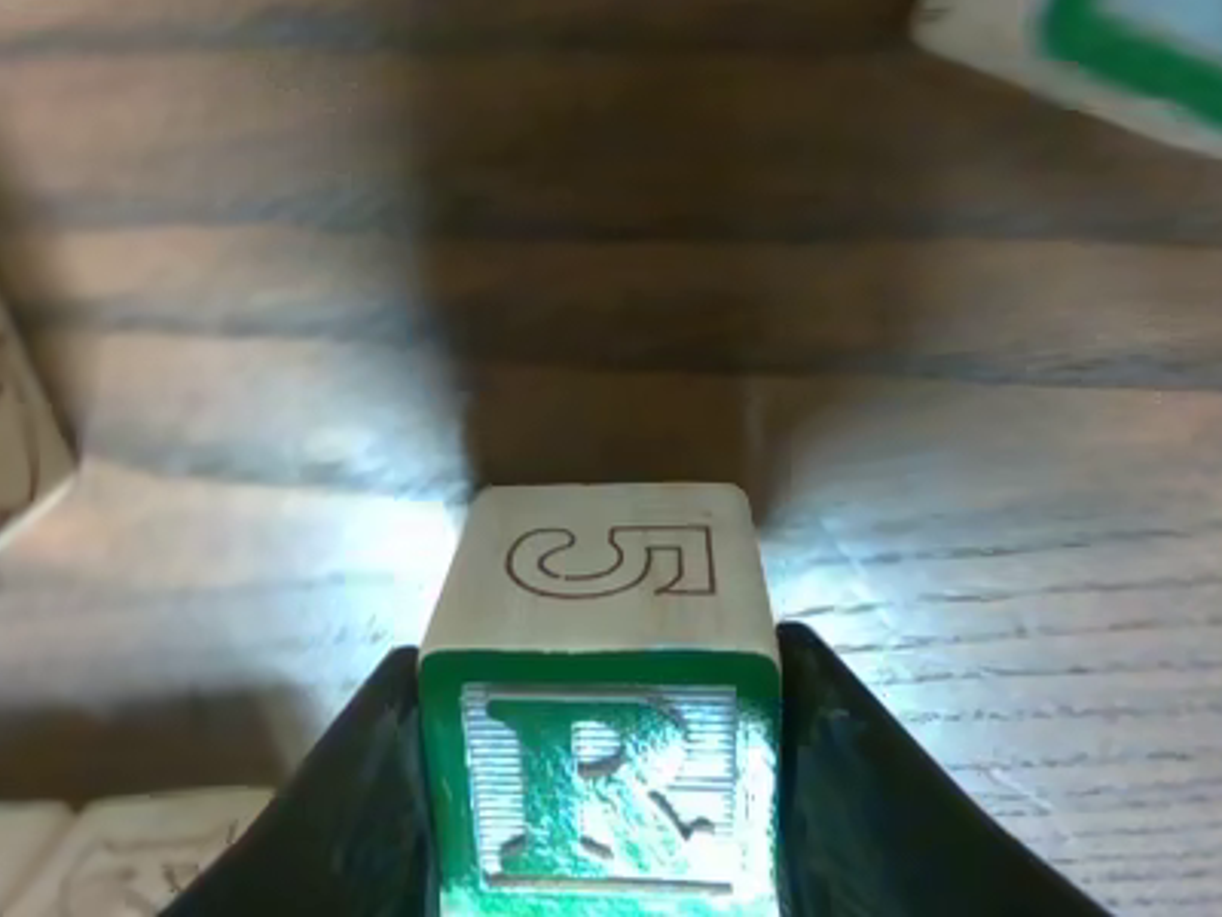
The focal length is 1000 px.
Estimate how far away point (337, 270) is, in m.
0.103
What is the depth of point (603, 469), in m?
0.109
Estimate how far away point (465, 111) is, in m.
0.097
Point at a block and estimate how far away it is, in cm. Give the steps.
Position in the image: (600, 655)
Endpoints: (423, 704), (777, 697)
Size in pixels = √((777 − 423)² + (704 − 697)²) = 354 px
True size ≈ 3.0 cm
Distance from the camera = focal length × true size ÷ size in pixels = 1000 × 3.0 ÷ 354 = 8.5 cm
